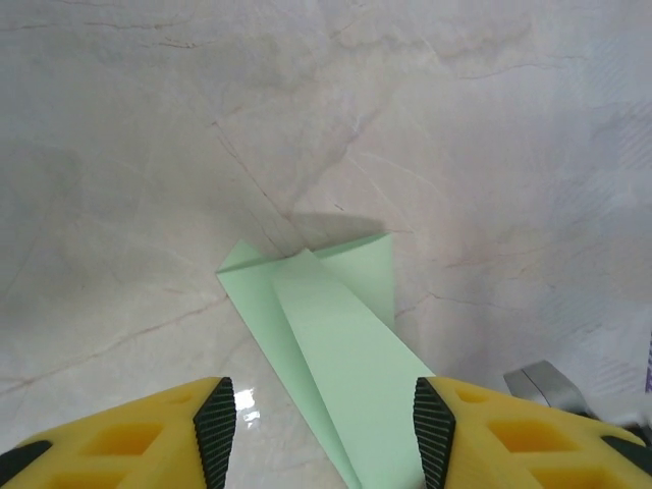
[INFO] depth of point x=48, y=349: 4.4 inches
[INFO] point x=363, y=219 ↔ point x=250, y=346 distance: 2.8 inches
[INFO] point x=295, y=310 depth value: 6.1 inches
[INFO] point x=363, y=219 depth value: 6.9 inches
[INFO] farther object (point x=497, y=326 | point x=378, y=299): point x=497, y=326
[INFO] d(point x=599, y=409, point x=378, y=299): 3.9 inches
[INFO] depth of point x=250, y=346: 5.9 inches
